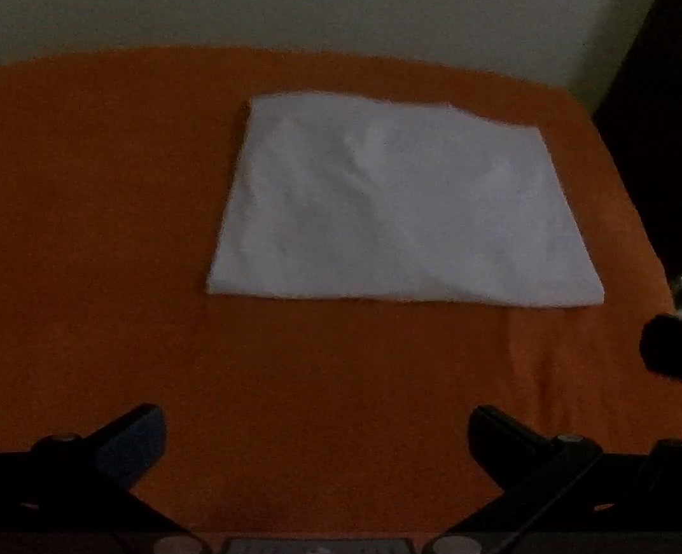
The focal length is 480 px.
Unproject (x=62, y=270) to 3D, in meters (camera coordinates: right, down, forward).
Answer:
(-0.339, -0.013, 0.512)

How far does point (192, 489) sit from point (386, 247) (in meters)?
0.334

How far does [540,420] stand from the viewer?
495 mm

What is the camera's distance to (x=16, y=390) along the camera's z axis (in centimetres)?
41.5

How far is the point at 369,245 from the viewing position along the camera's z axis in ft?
1.798

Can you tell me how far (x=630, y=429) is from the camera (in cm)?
50.5

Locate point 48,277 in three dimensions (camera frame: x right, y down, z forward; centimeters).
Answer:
(-35.6, -0.5, 50.4)

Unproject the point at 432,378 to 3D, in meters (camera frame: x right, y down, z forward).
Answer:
(0.101, 0.110, 0.509)

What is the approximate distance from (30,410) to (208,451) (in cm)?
20.0

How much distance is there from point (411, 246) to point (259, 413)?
0.254m

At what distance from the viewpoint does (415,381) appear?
504mm

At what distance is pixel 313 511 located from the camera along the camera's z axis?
406mm

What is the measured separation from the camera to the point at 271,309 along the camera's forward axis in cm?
52.7

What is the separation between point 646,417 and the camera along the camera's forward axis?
0.518 metres

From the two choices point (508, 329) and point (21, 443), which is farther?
point (508, 329)

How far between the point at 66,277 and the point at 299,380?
0.309 meters

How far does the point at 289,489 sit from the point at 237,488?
4.9cm

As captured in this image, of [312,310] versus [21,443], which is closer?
[21,443]

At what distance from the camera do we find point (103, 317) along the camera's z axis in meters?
0.487

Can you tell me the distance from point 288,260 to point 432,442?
0.253 m
